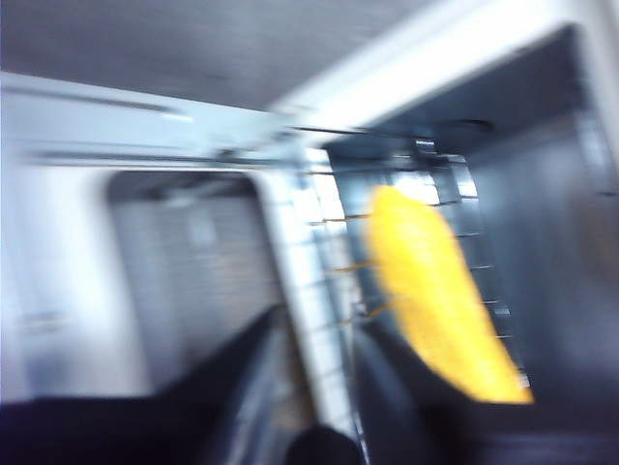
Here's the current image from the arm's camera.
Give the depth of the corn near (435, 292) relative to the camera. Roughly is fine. Roughly 21cm.
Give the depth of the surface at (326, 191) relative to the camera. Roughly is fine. Roughly 26cm.
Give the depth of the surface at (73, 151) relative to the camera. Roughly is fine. Roughly 20cm.
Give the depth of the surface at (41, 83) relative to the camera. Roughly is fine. Roughly 19cm.
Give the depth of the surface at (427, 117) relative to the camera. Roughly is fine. Roughly 25cm.
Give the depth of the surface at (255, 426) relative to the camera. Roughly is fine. Roughly 8cm.
